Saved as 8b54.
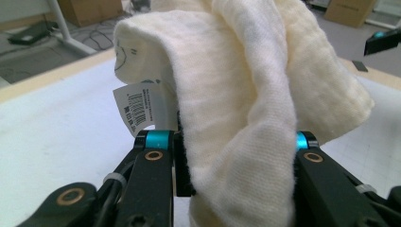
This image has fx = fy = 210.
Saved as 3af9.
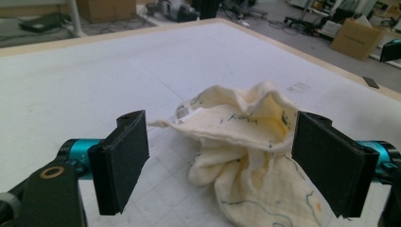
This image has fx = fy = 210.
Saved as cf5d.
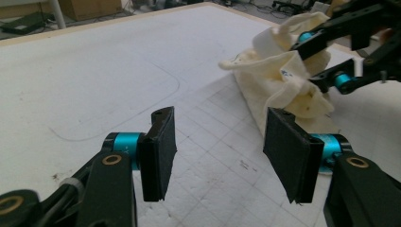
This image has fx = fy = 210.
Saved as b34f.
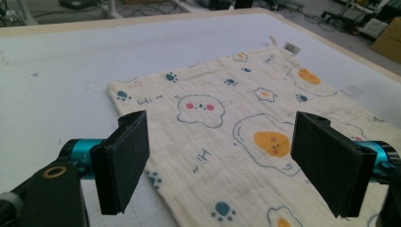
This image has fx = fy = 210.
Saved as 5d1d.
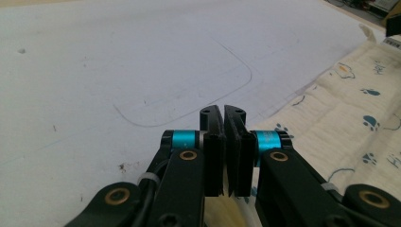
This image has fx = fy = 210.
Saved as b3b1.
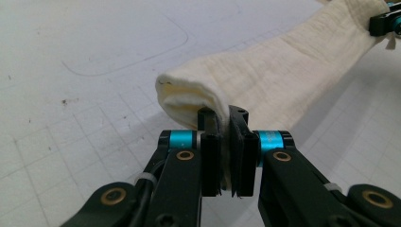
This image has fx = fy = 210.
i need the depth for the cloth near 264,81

Approximately 148 mm.

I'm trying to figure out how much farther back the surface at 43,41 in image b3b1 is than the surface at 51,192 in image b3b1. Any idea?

Looks like 88 mm.

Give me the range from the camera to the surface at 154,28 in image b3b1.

Roughly 263 mm.

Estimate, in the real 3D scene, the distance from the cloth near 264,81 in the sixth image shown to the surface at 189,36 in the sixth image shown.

About 151 mm apart.

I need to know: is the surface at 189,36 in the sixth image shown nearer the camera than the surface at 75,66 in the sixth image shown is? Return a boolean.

false

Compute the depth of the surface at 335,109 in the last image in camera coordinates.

About 219 mm.

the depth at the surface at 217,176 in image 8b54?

The depth is 73 mm.

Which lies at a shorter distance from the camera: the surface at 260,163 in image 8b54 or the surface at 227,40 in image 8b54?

Pretty sure it's the surface at 260,163 in image 8b54.

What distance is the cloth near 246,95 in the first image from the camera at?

About 84 mm from the camera.

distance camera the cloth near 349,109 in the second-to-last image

I'd say 201 mm.

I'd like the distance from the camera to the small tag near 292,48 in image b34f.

Roughly 374 mm from the viewpoint.

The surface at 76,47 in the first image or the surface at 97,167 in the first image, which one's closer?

It's the surface at 97,167 in the first image.

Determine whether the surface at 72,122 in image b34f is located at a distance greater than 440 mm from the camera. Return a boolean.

false

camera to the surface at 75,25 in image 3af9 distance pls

I'd say 1645 mm.

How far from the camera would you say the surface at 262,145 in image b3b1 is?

Approximately 79 mm.

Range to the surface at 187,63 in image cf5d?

Close to 300 mm.

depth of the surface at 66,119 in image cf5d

Looks like 194 mm.

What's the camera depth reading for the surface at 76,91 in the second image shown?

Roughly 250 mm from the viewpoint.

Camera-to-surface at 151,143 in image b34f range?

The surface at 151,143 in image b34f sits about 185 mm away.

